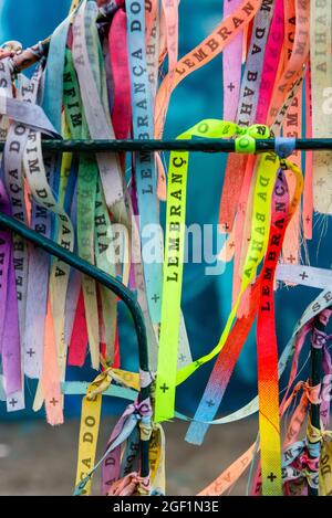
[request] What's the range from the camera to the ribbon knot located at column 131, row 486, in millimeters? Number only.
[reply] 661
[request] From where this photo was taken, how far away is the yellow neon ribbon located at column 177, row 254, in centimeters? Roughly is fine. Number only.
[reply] 65
